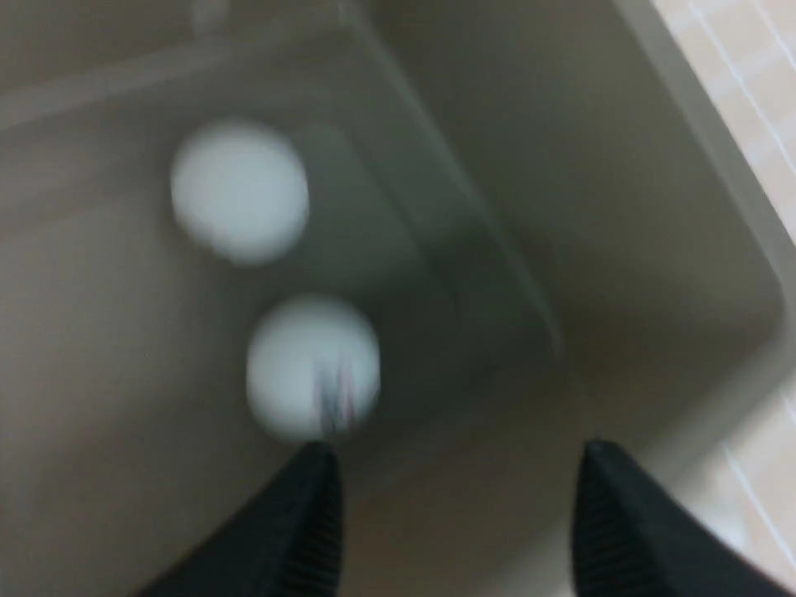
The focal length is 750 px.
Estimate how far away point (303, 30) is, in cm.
27.2
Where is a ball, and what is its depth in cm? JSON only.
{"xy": [315, 349], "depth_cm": 24.9}
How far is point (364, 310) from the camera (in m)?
0.261
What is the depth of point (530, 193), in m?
0.292
